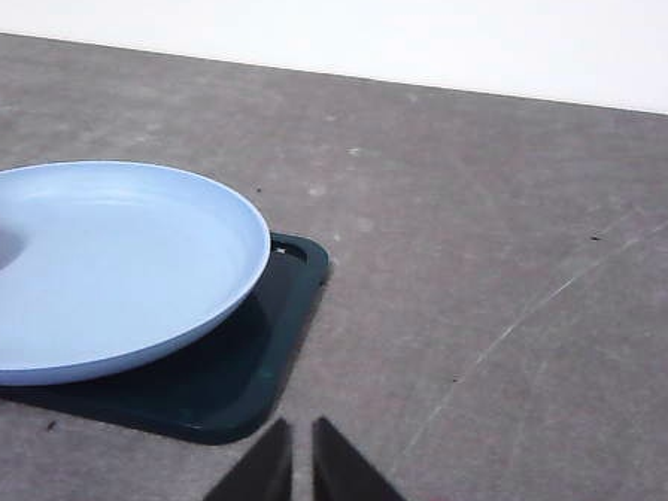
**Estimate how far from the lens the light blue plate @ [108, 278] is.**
34.7 centimeters.

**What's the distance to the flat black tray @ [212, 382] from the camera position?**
29.3 centimeters.

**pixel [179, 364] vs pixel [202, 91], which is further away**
Pixel [202, 91].

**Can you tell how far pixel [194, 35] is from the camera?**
72.8 centimeters.

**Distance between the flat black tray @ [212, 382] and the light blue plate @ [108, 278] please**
9.5 centimeters.

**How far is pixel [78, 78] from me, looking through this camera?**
63.8 centimeters.

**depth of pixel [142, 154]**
50.6 centimeters.

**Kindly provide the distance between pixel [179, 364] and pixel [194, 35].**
51.9 centimeters.

